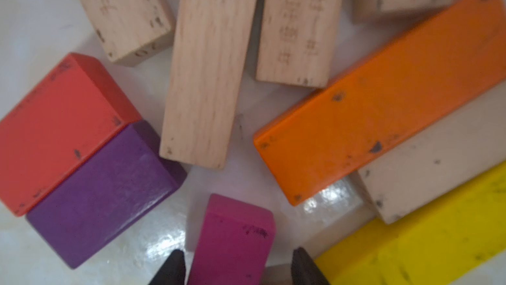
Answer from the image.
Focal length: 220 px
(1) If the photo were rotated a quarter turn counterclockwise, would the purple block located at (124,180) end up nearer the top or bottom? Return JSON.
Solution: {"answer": "bottom"}
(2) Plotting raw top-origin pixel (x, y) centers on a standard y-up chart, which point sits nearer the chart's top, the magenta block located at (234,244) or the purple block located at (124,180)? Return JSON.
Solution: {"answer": "the magenta block"}
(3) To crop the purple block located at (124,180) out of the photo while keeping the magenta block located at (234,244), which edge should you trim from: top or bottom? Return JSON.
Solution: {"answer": "top"}
